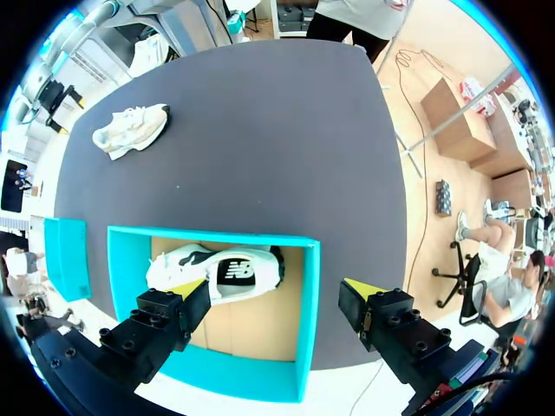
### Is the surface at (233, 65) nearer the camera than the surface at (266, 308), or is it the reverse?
The surface at (266, 308).

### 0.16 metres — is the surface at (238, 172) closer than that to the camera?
Nope.

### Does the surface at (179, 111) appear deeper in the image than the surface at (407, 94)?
Nope.

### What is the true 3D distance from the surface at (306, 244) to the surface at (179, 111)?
Roughly 0.488 metres.

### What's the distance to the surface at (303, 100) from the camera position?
Roughly 0.382 metres.

